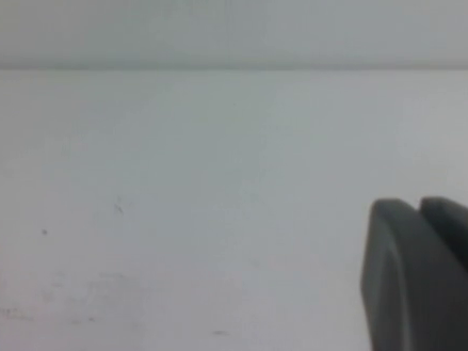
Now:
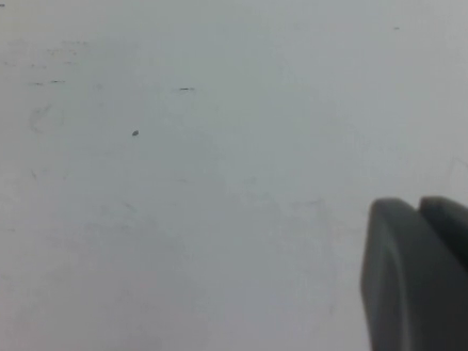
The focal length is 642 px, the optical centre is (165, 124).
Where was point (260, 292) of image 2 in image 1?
out of view
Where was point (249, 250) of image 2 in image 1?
out of view
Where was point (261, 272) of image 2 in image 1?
out of view
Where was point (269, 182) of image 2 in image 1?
out of view
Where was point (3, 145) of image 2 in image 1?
out of view
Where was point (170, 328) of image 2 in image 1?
out of view
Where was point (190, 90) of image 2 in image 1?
[224, 332]
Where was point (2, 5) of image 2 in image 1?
[44, 234]
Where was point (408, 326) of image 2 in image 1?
on the gripper
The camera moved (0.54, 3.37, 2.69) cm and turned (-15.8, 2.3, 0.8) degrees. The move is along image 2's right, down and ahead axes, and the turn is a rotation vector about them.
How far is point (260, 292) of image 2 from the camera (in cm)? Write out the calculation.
Match in image 1: out of view, so can't triangulate
Depth ≈ 26.5 cm
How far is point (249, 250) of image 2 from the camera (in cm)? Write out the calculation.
Match in image 1: out of view, so can't triangulate
Depth ≈ 28.2 cm
